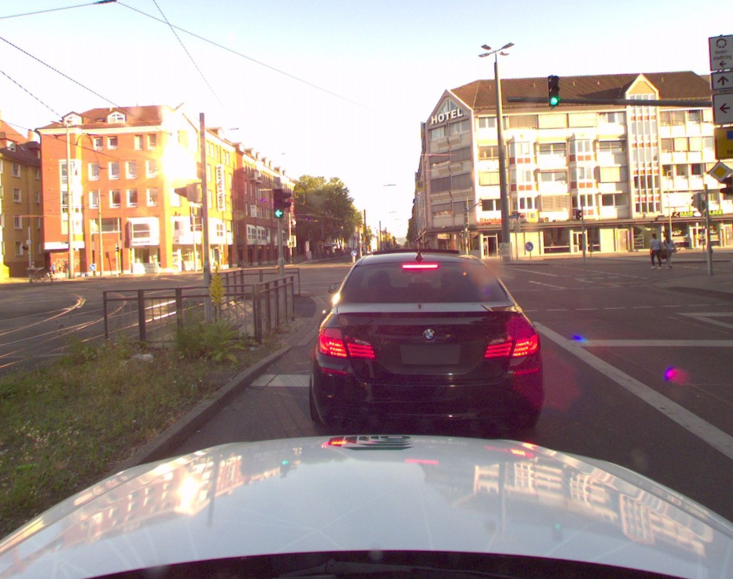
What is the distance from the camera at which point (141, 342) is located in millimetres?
8110

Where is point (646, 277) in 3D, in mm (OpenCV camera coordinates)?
(11146, -546, 20226)

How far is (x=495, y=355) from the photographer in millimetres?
3484

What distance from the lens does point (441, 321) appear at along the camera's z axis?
134 inches

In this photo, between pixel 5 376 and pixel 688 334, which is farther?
pixel 688 334

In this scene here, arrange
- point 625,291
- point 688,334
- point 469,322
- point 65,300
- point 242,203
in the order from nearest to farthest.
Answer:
point 469,322
point 688,334
point 625,291
point 65,300
point 242,203

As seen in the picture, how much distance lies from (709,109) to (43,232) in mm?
62792

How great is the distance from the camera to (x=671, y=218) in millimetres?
54392

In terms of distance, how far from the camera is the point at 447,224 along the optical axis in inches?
2320

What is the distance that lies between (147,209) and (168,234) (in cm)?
369

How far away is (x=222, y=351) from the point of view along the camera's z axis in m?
7.30

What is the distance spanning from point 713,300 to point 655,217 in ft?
160

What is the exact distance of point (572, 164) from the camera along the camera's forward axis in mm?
55465

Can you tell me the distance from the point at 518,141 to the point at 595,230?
15.8 meters

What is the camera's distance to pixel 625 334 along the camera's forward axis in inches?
327

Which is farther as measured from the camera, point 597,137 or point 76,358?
point 597,137

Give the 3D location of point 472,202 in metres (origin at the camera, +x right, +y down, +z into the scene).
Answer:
(11.83, -9.65, 55.76)

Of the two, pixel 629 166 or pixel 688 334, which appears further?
pixel 629 166

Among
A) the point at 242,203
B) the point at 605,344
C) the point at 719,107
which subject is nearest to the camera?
the point at 605,344

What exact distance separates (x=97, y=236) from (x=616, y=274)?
55183 millimetres

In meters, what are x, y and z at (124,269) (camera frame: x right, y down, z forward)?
(-27.77, -2.37, 57.56)

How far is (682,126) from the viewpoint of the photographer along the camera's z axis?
55096 mm

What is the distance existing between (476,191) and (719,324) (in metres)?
47.9
